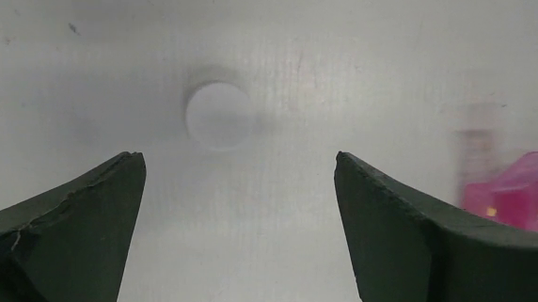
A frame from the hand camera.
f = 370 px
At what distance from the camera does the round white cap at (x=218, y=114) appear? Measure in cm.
20.7

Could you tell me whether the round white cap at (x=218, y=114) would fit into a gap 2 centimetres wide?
no

